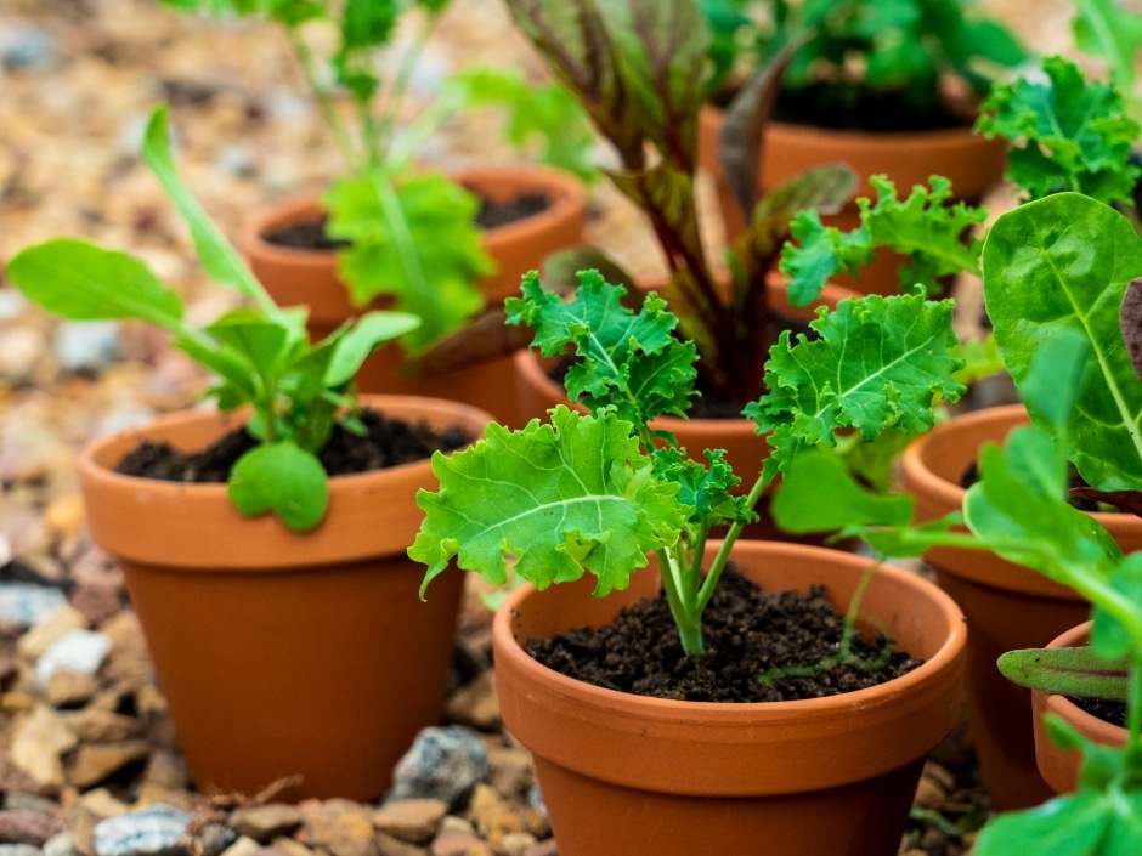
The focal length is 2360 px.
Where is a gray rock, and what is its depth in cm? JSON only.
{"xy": [441, 766], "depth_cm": 66.9}
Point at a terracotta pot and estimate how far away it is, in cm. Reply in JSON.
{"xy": [734, 746], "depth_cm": 51.3}
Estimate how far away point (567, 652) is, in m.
0.57
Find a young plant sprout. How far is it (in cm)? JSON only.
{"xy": [642, 465], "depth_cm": 51.6}
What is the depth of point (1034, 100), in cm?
63.6
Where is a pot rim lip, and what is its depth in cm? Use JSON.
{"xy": [752, 708], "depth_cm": 51.3}
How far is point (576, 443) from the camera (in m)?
0.51
